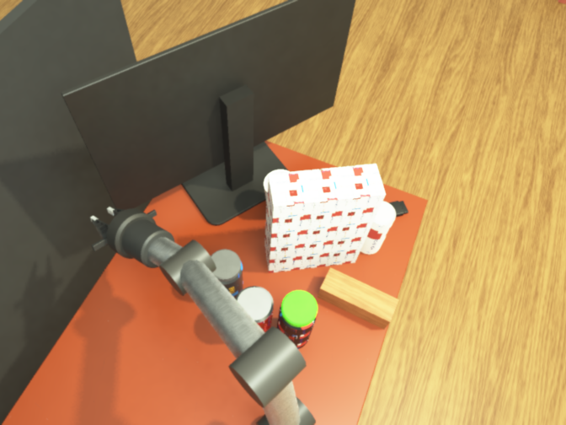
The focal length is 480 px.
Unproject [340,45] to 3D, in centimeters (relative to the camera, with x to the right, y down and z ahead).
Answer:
(11.1, -32.3, 93.3)

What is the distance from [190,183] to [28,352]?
0.568 metres

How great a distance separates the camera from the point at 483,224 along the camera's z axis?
2.018 meters

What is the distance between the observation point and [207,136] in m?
0.899

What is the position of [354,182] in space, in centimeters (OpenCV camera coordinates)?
(11.4, -4.8, 77.8)

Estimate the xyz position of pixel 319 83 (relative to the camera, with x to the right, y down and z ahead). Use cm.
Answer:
(7.5, -26.5, 98.9)

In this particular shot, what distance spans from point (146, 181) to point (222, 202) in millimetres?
196

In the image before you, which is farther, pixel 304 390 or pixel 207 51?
pixel 304 390

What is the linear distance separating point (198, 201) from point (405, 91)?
1655 millimetres

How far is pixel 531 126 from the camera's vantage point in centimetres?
231.0

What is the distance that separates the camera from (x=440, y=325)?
1790 millimetres

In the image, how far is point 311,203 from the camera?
2.490 feet

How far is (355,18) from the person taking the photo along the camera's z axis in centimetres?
263.1

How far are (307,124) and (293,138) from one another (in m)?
0.108

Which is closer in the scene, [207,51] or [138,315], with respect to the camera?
[207,51]

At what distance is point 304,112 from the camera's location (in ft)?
3.412

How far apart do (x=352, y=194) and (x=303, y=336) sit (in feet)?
0.855

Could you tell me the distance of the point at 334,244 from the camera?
2.964ft

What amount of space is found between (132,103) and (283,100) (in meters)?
0.330

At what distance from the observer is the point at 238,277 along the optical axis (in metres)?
0.864
